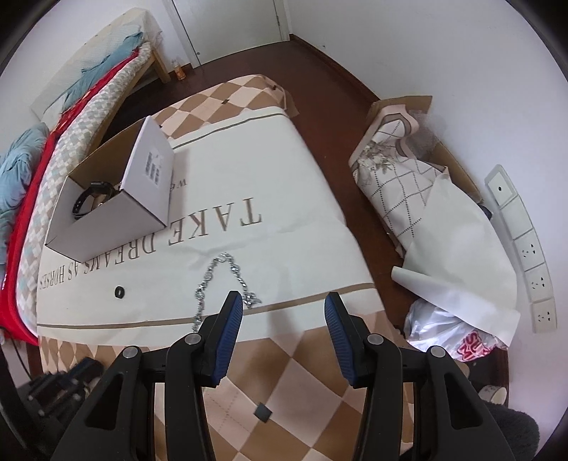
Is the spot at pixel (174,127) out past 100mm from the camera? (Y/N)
Y
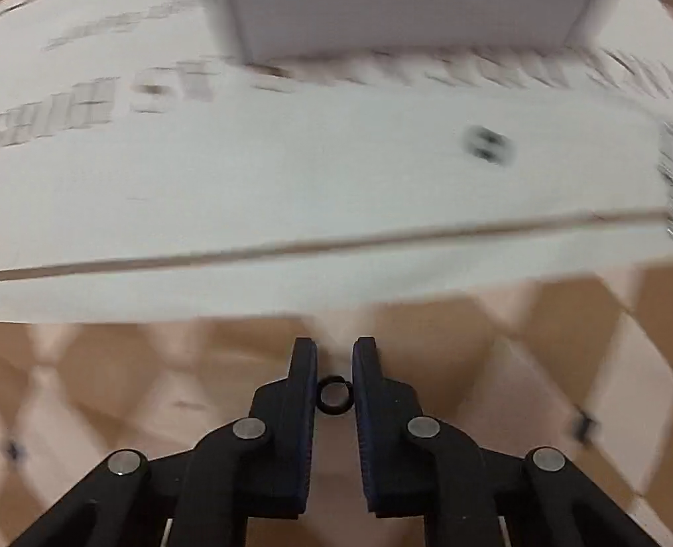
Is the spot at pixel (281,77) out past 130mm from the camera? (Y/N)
Y
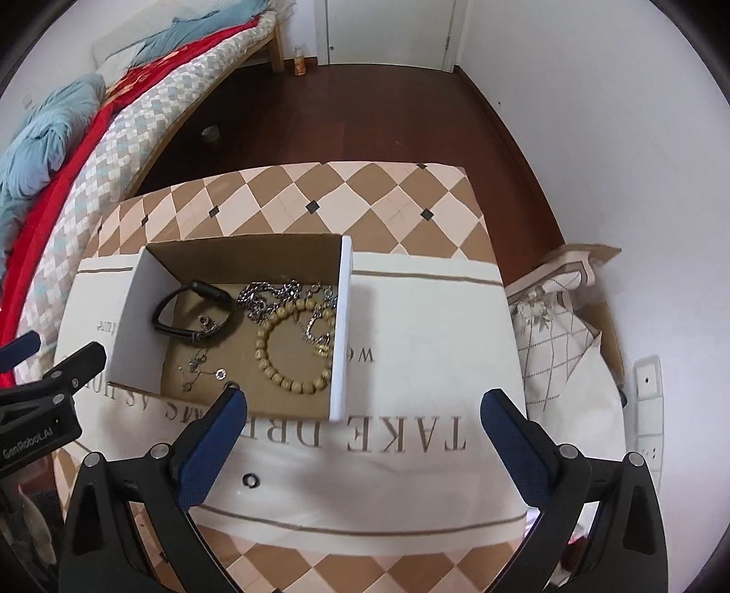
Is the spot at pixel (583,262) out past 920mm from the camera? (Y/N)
N
